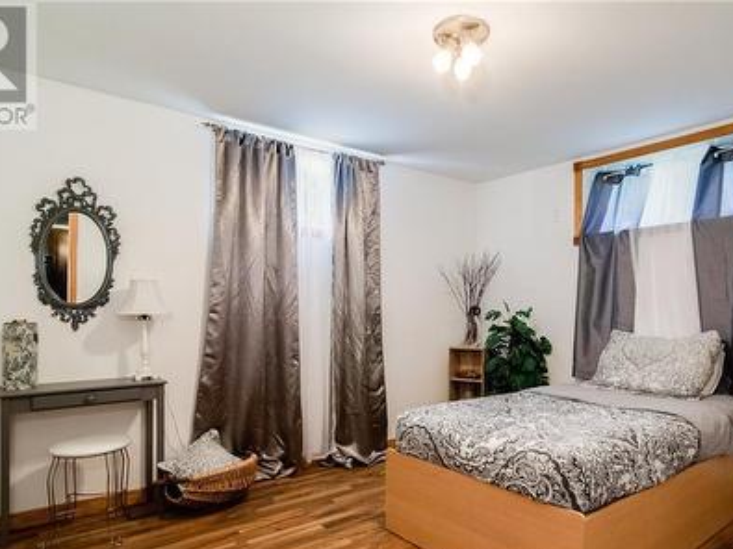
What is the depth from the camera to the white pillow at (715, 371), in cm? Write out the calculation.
Edge pixels: (725, 344), (704, 397)
Physical span parallel to the image plane ≈ 36.0 cm
Apparent span = √((725 − 704)² + (397 − 344)²) = 57 px
Focal length ≈ 470 px
Depth = focal length × physical span ÷ apparent span = 470 × 36.0 ÷ 57 = 296.8 cm
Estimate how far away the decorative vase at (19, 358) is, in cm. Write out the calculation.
Edge pixels: (20, 319), (19, 389)
Physical span parallel to the image plane ≈ 38.0 cm
Apparent span = √((20 − 19)² + (389 − 319)²) = 70 px
Depth = focal length × physical span ÷ apparent span = 470 × 38.0 ÷ 70 = 255.1 cm
